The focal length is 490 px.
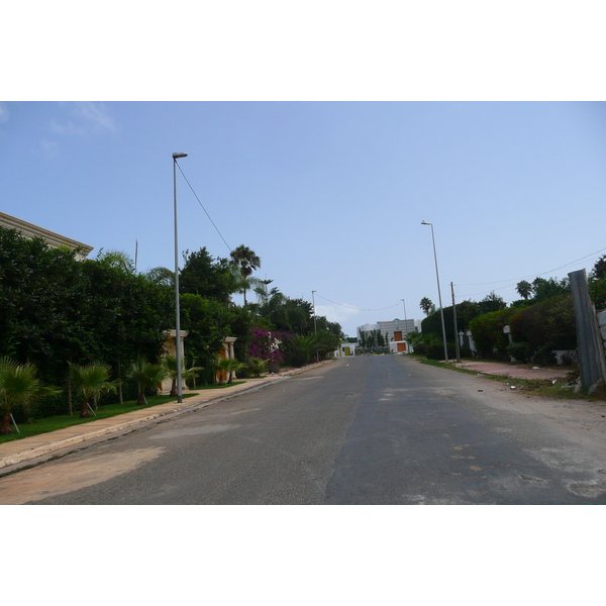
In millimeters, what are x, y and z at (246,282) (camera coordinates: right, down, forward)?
(-5686, -2100, 50125)

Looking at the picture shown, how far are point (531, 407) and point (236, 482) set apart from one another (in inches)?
328

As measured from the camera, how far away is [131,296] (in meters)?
19.2

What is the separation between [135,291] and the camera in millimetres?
19469

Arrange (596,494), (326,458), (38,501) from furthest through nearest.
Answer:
1. (326,458)
2. (38,501)
3. (596,494)

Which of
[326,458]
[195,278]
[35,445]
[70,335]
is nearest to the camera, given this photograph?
[326,458]

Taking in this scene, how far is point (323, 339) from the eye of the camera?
6328 centimetres

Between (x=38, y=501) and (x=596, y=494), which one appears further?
(x=38, y=501)

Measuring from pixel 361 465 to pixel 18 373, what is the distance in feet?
30.0

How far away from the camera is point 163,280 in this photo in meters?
38.6

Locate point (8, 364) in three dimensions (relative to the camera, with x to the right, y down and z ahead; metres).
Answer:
(-7.40, 1.54, 12.42)

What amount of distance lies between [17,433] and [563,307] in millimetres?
23306

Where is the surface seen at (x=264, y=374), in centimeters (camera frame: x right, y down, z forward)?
(-318, 583, 4044)

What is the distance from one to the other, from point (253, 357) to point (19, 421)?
87.1ft

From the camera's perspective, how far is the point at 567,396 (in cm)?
1299

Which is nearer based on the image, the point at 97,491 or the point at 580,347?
the point at 97,491

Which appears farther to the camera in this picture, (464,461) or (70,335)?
(70,335)

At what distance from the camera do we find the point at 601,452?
676cm

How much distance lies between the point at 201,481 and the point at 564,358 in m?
23.7

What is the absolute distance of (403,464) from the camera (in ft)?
21.7

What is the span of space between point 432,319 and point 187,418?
160ft

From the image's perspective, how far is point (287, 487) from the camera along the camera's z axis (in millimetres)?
5832

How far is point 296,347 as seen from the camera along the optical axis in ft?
174
